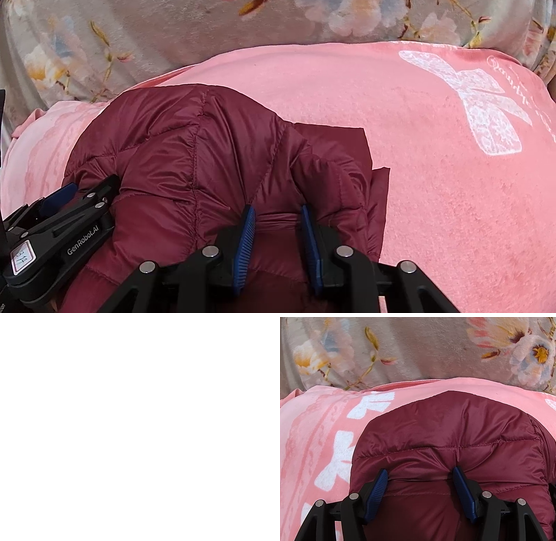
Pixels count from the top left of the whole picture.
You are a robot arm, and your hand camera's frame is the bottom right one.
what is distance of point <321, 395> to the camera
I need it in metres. 0.288 metres
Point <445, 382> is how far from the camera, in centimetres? 30.9 centimetres
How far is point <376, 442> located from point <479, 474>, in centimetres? 10.3 centimetres
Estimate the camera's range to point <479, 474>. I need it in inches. 3.9 inches
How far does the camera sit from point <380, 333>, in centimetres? 22.8 centimetres
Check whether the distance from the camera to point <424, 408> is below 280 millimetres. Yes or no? yes
